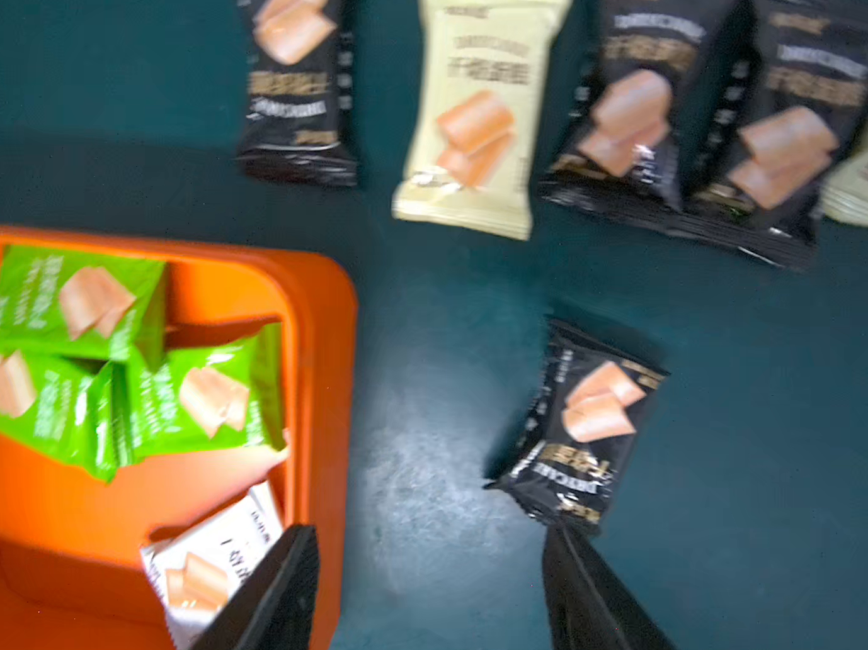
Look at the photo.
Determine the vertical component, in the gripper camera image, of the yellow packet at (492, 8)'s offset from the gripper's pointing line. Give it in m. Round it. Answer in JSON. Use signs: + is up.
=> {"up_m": 0.11}
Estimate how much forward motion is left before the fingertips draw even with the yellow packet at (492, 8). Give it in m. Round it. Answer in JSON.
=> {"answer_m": 0.13}
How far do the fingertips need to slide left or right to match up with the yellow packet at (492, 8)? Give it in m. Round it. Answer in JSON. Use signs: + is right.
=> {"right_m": 0.03}
